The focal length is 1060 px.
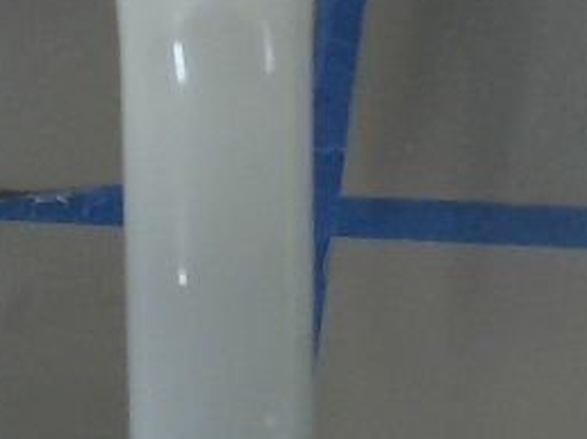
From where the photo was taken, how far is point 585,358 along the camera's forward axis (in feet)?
0.817

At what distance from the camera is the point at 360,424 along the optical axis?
0.252m

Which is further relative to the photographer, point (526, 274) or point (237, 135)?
point (526, 274)

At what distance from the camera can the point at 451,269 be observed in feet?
0.767

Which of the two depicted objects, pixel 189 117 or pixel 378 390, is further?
pixel 378 390

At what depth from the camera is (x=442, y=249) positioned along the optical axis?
0.231 meters

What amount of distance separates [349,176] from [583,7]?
5.5 cm

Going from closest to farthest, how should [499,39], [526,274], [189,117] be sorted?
1. [189,117]
2. [499,39]
3. [526,274]

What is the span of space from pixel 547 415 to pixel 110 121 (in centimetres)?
12.2

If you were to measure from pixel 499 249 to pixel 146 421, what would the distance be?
114 mm

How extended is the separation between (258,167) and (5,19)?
0.087 metres

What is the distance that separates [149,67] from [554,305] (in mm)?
138

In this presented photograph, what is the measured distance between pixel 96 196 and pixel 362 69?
6.0 centimetres

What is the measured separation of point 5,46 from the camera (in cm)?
19.9

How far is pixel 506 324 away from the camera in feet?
0.794

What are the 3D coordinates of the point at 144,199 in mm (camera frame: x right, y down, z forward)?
(-19, -3, 134)

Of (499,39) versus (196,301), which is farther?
(499,39)

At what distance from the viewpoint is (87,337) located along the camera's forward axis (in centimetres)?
23.4

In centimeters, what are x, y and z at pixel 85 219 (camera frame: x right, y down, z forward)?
(-4.4, 0.0, 21.9)

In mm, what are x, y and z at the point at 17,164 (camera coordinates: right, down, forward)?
(-57, -11, 212)

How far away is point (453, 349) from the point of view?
0.244m

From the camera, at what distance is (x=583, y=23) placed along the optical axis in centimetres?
20.9

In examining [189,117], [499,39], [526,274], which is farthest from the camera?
[526,274]
